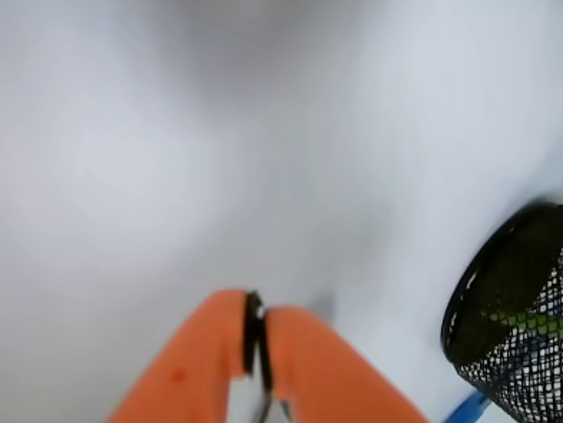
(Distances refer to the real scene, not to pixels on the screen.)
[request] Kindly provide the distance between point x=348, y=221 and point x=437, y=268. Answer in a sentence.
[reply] Measured in 3D, the distance from point x=348, y=221 to point x=437, y=268 is 2.3 inches.
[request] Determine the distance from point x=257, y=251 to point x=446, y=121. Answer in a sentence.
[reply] The segment joining point x=257, y=251 and point x=446, y=121 has a length of 2.5 inches.
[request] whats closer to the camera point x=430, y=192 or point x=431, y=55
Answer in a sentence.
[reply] Comparing how far point x=430, y=192 and point x=431, y=55 are from the camera, the nearer is point x=431, y=55.
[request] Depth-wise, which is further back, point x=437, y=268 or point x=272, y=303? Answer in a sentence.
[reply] Comparing how far point x=437, y=268 and point x=272, y=303 are from the camera, the farther is point x=437, y=268.
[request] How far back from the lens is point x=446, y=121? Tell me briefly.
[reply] From the lens, point x=446, y=121 is about 5.2 inches away.
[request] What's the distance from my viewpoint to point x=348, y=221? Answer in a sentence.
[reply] As far as I can tell, point x=348, y=221 is 5.0 inches from the camera.
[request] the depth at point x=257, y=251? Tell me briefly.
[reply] From the lens, point x=257, y=251 is about 4.3 inches away.
